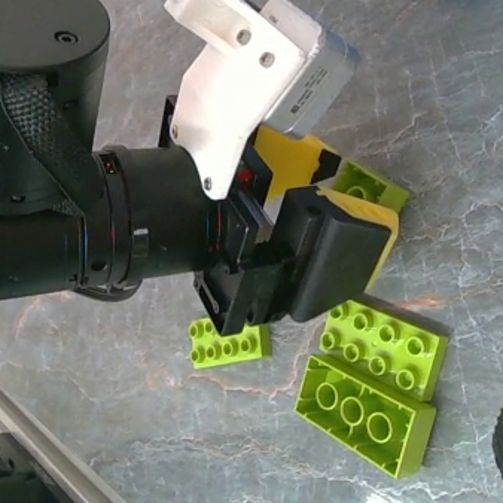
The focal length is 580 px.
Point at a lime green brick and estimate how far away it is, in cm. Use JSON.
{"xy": [356, 182], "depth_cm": 31.2}
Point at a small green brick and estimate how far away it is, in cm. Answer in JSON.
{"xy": [212, 350], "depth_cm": 37.7}
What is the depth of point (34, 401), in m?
0.569
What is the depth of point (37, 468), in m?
0.523
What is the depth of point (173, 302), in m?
0.433
